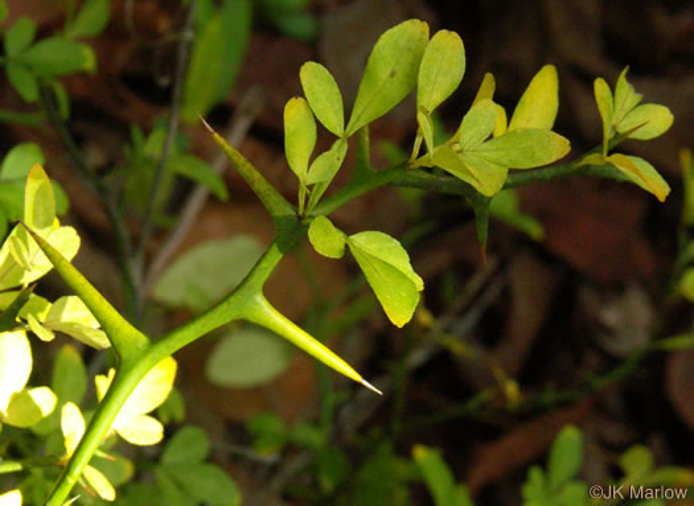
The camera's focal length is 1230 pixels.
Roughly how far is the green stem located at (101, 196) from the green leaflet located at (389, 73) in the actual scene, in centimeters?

approximately 18 cm

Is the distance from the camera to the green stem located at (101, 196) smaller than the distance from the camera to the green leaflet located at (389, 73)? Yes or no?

no

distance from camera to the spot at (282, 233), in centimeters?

approximately 25 cm

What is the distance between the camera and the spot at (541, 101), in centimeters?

approximately 27 cm

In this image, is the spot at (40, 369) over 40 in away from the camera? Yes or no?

no

